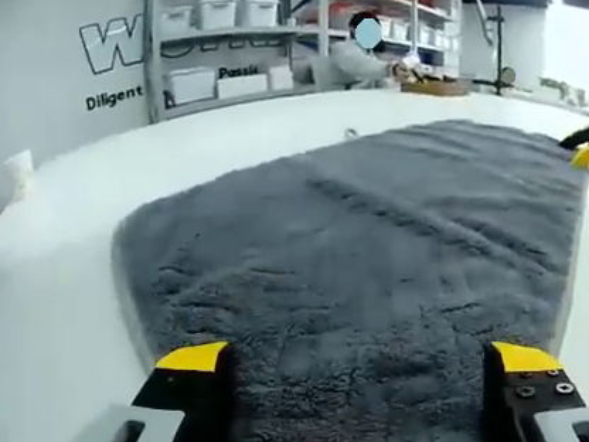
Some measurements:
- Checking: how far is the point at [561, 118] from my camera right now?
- Looks like 80.8 centimetres.
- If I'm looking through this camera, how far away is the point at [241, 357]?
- I'd estimate 12.2 centimetres.
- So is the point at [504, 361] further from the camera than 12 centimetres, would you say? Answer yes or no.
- No.
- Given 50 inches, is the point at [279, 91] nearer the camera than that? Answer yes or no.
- No.
